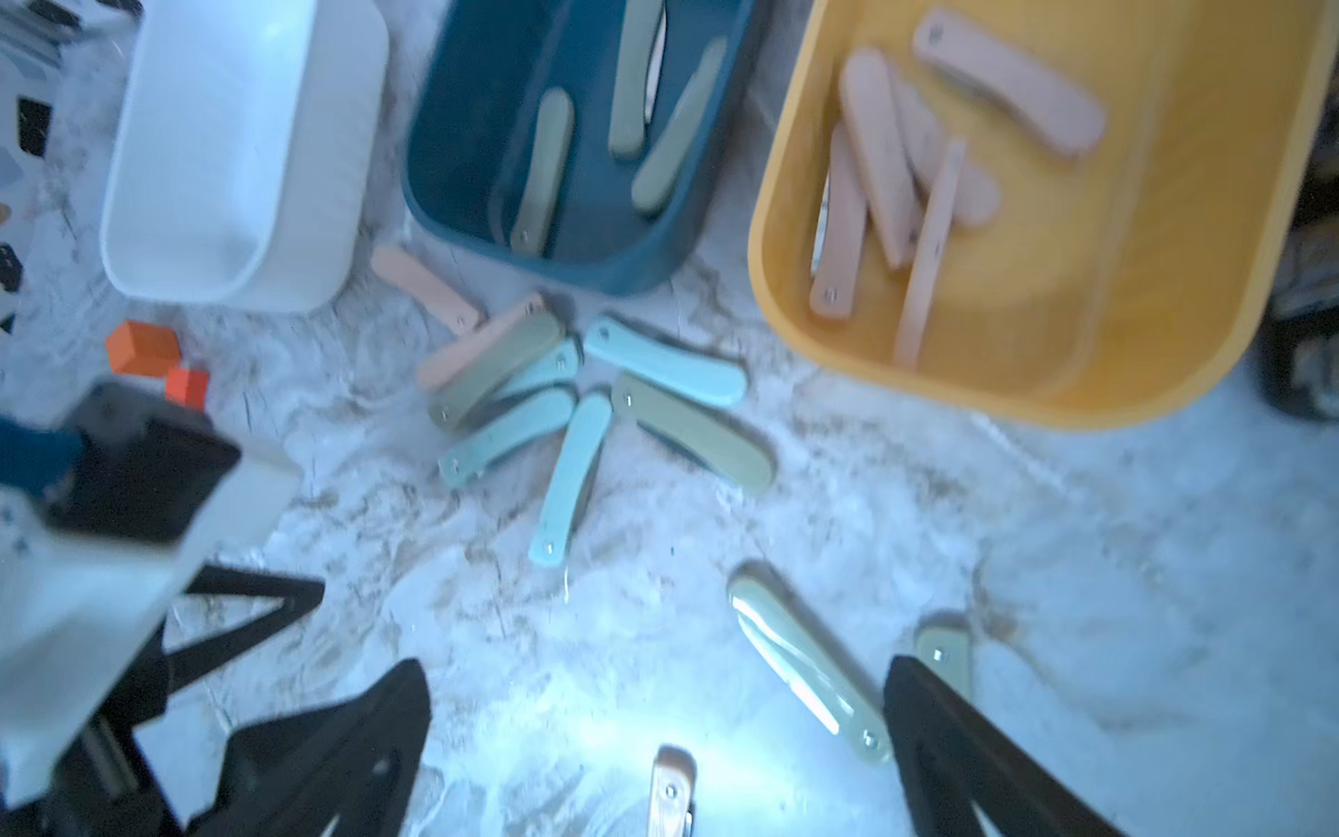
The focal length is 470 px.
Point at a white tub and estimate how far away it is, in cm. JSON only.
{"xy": [239, 144], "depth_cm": 37.3}
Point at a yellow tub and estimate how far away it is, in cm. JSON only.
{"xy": [1160, 252], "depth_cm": 18.8}
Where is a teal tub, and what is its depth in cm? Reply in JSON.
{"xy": [579, 203], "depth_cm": 28.8}
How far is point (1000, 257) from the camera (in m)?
0.22
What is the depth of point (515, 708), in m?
0.27
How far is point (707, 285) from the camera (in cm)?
26.4
